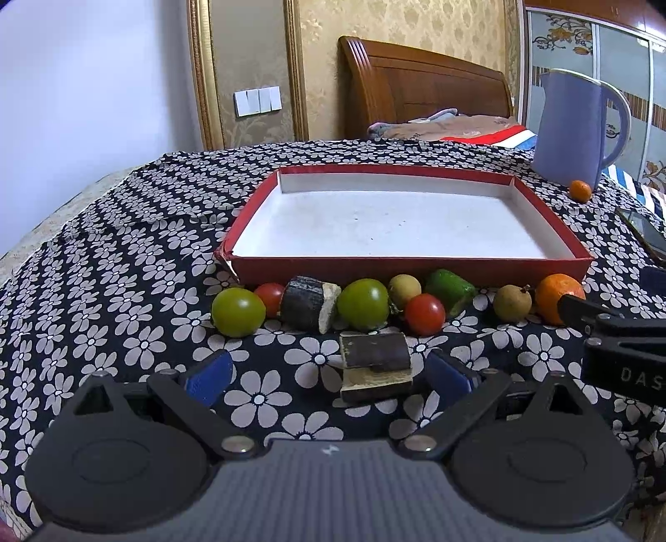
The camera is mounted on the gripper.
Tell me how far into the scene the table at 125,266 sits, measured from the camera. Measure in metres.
I'd say 0.294 metres.
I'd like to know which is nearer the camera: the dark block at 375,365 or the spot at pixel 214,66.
The dark block at 375,365 is closer.
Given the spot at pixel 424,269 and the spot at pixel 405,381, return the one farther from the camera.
The spot at pixel 424,269 is more distant.
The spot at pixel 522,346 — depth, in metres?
It's 0.174 metres away.
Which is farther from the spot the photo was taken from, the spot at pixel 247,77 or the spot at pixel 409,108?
The spot at pixel 409,108 is farther.
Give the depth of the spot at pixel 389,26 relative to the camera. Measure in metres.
I'd estimate 1.149 metres.
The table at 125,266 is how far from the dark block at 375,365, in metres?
About 0.296 metres apart.
